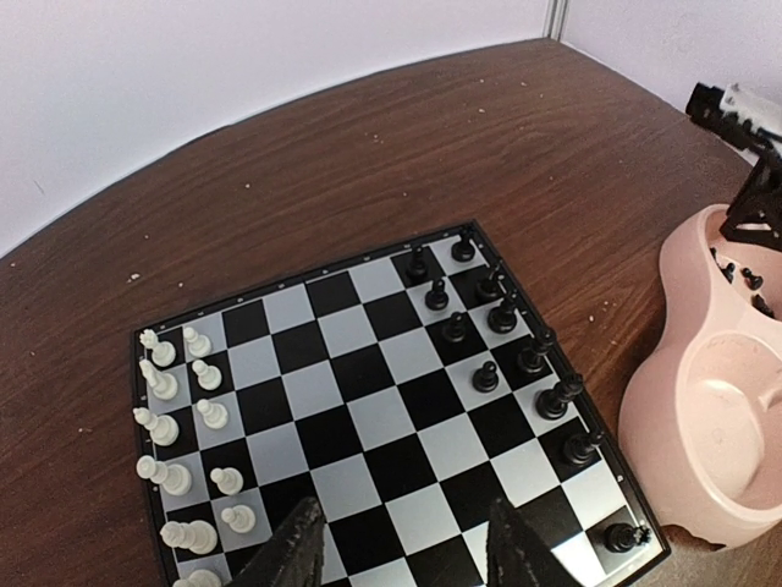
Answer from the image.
The range from the camera to the black pawn located at (435, 299) is 27.0 cm.
For the board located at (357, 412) versus the pink double-bowl plastic dish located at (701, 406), the item nearer the tool tip is the board.
In the photo, the black pawn located at (435, 299) is found to the right of the gripper.
